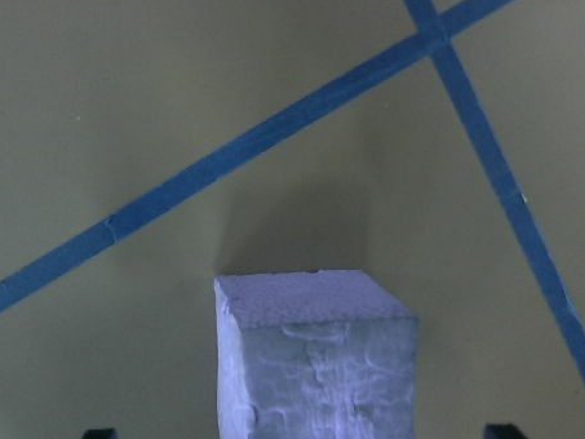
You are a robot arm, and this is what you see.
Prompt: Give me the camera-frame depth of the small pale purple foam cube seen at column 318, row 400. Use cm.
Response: 18.1 centimeters

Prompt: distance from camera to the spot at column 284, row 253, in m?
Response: 0.233 meters

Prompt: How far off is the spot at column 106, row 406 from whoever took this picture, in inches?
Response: 9.0 inches

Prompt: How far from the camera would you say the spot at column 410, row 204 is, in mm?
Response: 241 millimeters

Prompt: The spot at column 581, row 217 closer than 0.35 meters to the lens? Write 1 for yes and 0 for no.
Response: 1

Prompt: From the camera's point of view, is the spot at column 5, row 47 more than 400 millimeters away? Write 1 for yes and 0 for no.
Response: 0

